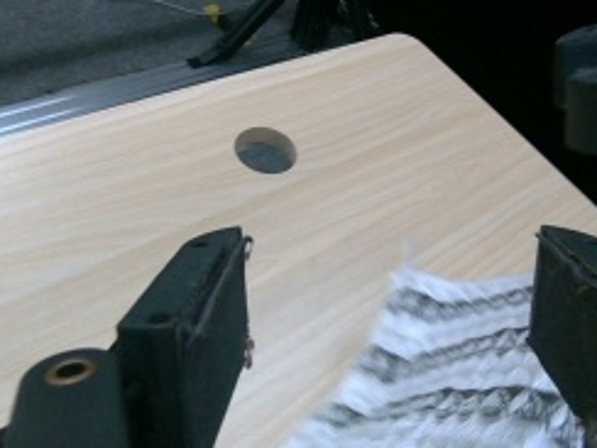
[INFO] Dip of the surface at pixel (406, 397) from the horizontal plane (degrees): 21
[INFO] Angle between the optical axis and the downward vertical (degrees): 38
